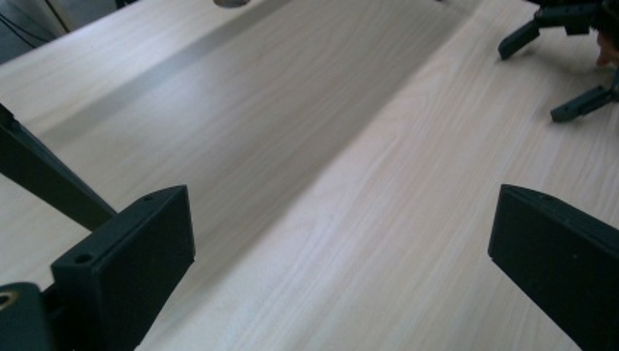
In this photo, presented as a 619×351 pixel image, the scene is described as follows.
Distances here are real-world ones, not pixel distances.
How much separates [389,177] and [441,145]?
60 millimetres

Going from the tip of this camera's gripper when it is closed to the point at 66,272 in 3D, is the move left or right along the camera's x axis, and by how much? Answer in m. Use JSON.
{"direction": "left", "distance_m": 0.052}

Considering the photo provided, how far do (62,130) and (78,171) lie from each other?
51 millimetres

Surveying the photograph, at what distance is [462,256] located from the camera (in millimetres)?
217

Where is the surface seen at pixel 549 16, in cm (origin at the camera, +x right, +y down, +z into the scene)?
(22.4, -14.8, 29.3)

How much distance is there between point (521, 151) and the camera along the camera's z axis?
269mm

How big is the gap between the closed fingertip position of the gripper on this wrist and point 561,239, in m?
0.064

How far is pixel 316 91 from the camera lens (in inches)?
11.89

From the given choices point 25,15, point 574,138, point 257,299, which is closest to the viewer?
point 257,299

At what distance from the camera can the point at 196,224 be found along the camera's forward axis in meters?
0.226

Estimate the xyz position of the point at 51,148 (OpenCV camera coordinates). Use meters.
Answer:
(-0.212, -0.023, 0.259)

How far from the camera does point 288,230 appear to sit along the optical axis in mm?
225

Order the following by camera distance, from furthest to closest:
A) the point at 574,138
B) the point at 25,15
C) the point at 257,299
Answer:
the point at 25,15 > the point at 574,138 > the point at 257,299

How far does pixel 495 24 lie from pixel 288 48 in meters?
0.249

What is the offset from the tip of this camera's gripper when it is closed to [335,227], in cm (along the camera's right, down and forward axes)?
(0.8, 2.9, 11.3)

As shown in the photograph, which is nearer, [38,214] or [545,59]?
[38,214]

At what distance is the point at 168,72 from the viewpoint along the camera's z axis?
31.3cm

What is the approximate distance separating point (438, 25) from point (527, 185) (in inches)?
8.57

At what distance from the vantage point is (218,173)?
25.0 centimetres

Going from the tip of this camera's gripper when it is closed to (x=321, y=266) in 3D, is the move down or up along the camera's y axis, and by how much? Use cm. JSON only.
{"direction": "down", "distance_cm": 5.3}

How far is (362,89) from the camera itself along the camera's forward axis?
305 mm

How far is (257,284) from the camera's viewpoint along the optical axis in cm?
20.4

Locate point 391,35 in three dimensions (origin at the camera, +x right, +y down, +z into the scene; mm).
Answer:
(92, -157, 354)

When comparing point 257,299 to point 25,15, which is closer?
point 257,299

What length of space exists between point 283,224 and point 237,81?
15.9cm
